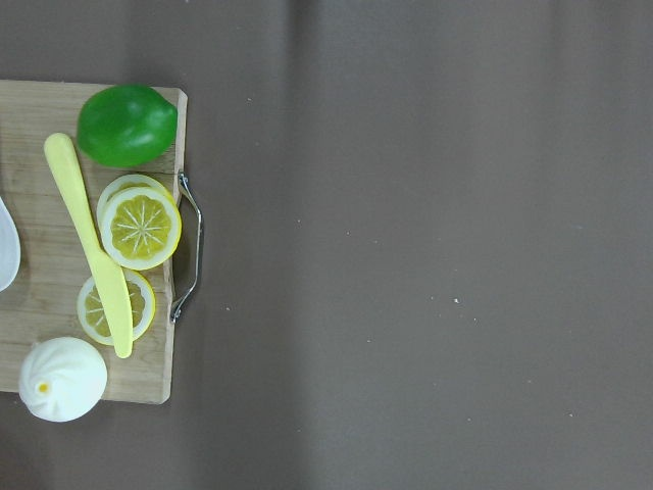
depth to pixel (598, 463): 36.1 centimeters
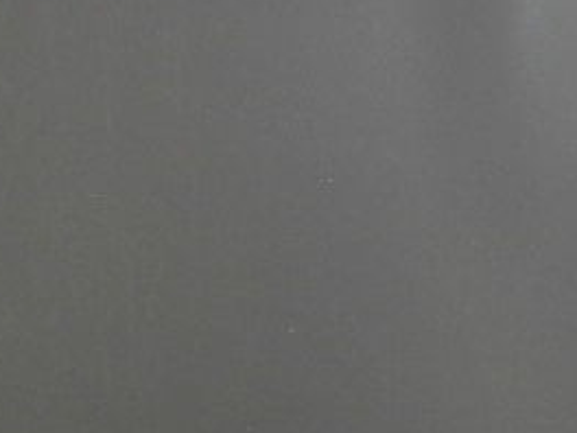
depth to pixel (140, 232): 34.0 centimeters
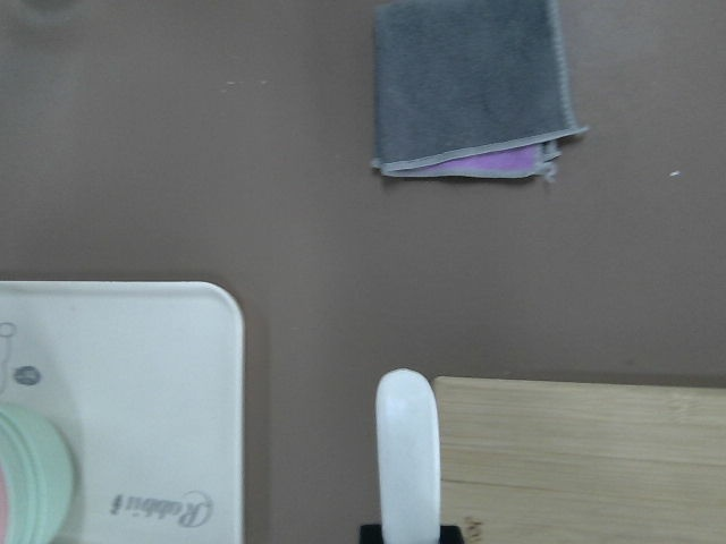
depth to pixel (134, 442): 40.9 centimeters
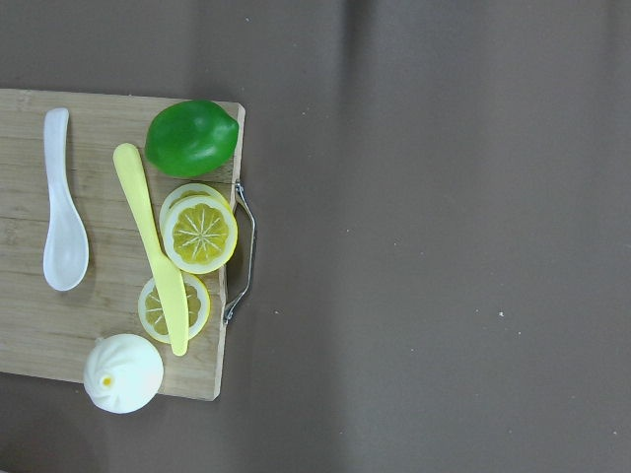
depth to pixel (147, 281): 36.7 centimeters
